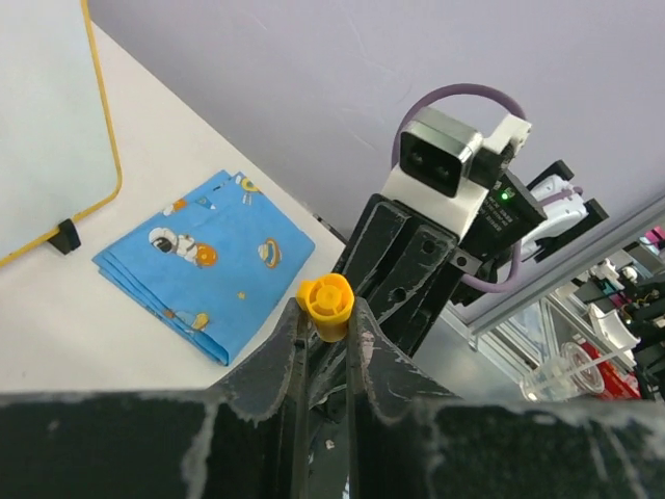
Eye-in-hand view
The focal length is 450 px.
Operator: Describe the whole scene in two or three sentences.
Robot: Dark gripper fingers hold a yellow-ended object over a white table, where a folded blue cloth with a space-themed print lies near a white board with a yellow edge. Another black and white robot arm with a purple-grey cable is on the right. Behind it are a pale wall and shelving with assorted items.
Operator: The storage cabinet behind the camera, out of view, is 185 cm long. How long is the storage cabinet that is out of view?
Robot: 185 cm
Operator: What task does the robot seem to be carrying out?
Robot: It seems to be holding a small yellow-ended object, possibly a marker, above a table with a whiteboard.
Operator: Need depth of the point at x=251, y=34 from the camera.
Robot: That's 73.5 centimetres.
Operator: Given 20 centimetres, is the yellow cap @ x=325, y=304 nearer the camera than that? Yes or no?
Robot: yes
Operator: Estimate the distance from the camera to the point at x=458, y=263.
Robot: The point at x=458, y=263 sits about 26.9 centimetres away.
